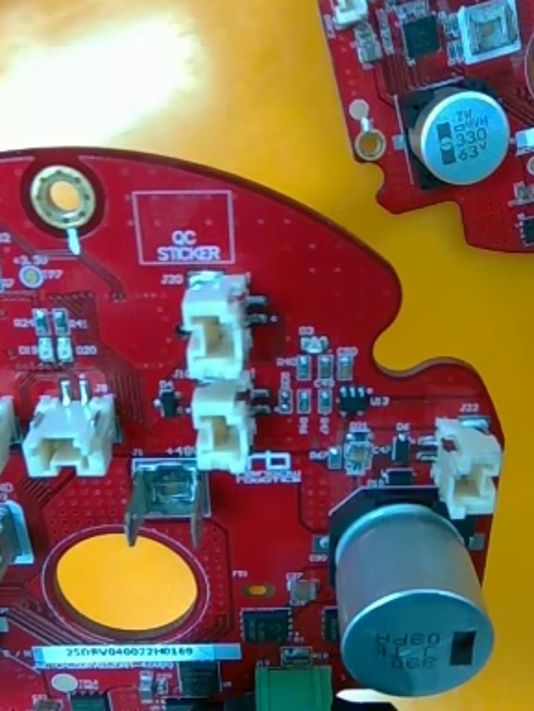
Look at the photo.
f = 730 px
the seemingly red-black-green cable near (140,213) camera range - not in this picture
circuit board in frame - yes
